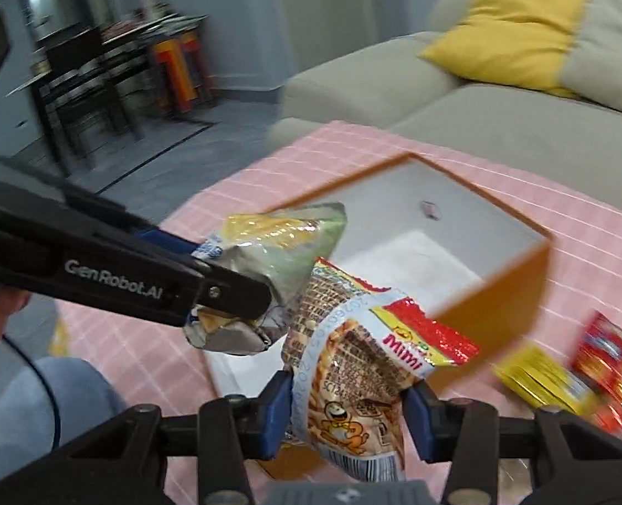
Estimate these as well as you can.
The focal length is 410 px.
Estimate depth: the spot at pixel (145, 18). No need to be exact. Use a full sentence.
Relative to the camera, the spot at pixel (145, 18) sits at a depth of 2.61 m.

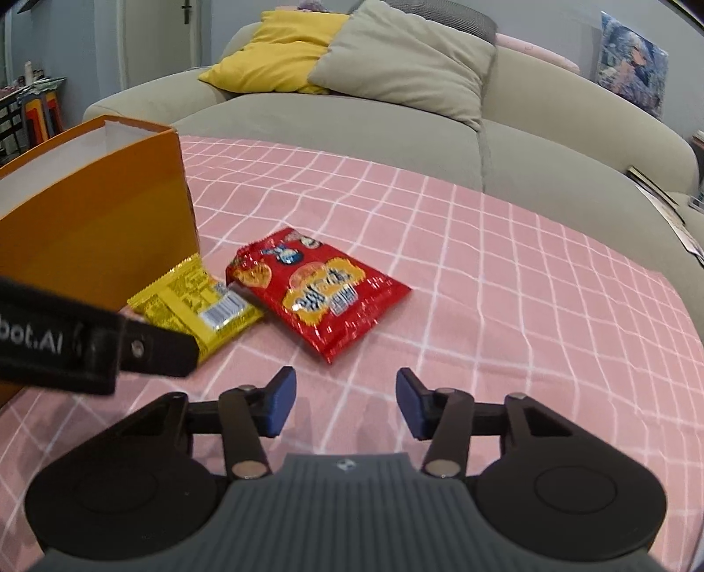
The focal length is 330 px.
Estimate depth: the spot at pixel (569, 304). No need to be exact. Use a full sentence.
Relative to the camera, the spot at pixel (569, 304) sits at a depth of 0.26 m.

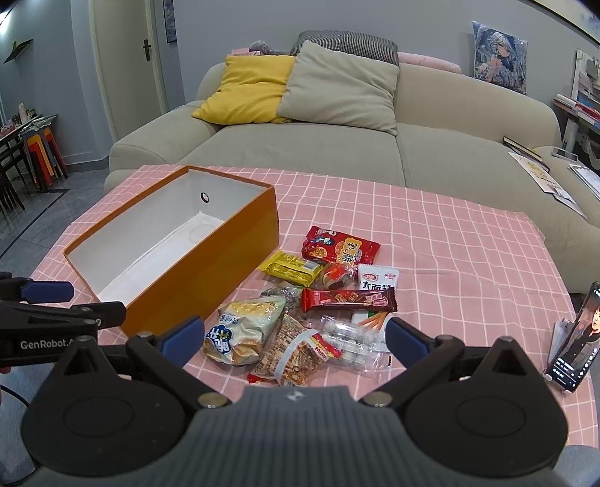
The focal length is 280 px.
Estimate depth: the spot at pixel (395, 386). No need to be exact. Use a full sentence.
Relative to the camera, the spot at pixel (395, 386) sits at a depth of 0.06 m.

